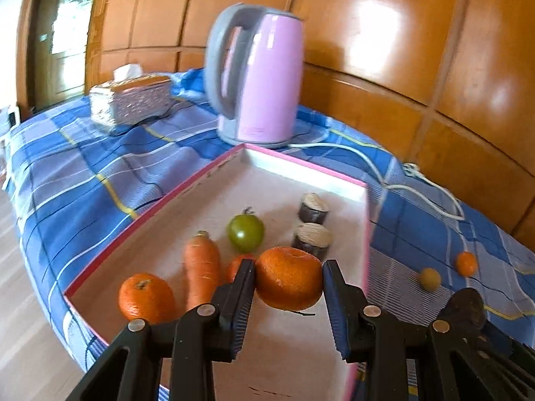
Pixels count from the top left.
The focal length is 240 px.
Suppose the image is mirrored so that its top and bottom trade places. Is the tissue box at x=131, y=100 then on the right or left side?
left
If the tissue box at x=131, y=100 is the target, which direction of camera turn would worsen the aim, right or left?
right
